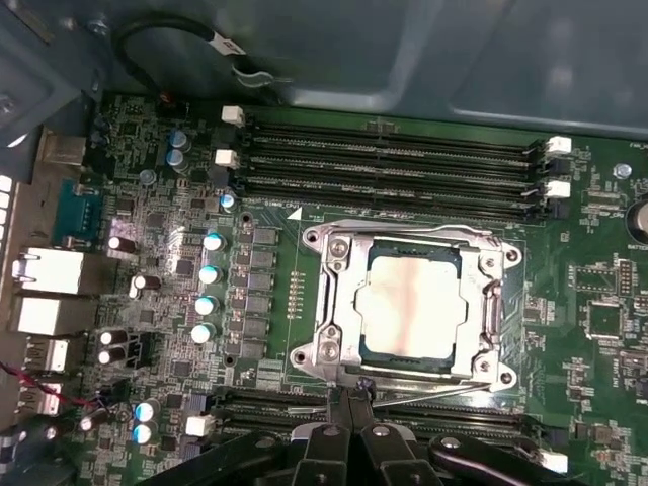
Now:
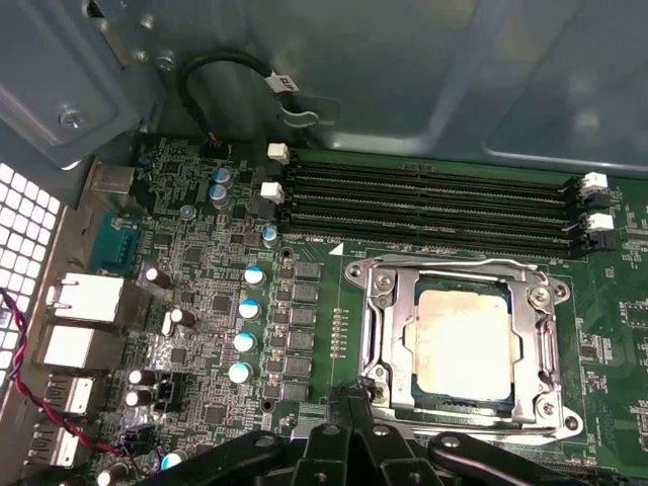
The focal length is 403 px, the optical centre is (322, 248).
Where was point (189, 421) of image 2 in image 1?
[160, 374]
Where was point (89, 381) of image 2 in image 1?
[64, 343]
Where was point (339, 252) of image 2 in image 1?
[298, 217]
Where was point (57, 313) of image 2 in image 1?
[24, 286]
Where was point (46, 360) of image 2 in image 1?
[19, 329]
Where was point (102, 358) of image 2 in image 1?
[74, 323]
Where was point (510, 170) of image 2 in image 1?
[477, 129]
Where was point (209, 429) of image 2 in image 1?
[178, 381]
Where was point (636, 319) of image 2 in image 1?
[582, 282]
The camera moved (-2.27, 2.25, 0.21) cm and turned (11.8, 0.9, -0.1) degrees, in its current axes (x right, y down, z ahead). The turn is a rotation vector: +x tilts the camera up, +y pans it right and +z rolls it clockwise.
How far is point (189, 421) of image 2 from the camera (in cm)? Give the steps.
Match in image 1: (160, 374)
Lens distortion: small
Corrected for the turn = (160, 374) rotated by (-11.8, -0.9, 0.1) degrees = (137, 474)
Parallax in y = 474 − 421 = 53 px
Pixels from centre = 474 − 248 = 226 px
Depth = (focal length × move down − pixels from centre × move ahead) ÷ parallax = (403 × 2.25 − 226 × 0.21) ÷ 53 = (906.75 − 47.46) ÷ 53 = 859.29 ÷ 53 = 16.2 cm
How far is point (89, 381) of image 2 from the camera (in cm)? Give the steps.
Match in image 1: (64, 343)
Lens distortion: small
Corrected for the turn = (64, 343) rotated by (-11.8, -0.9, 0.1) degrees = (35, 438)
Parallax in y = 438 − 381 = 57 px
Pixels from centre = 438 − 248 = 190 px
Depth = (focal length × move down − pixels from centre × move ahead) ÷ parallax = (403 × 2.25 − 190 × 0.21) ÷ 57 = (906.75 − 39.9) ÷ 57 = 866.85 ÷ 57 = 15.2 cm
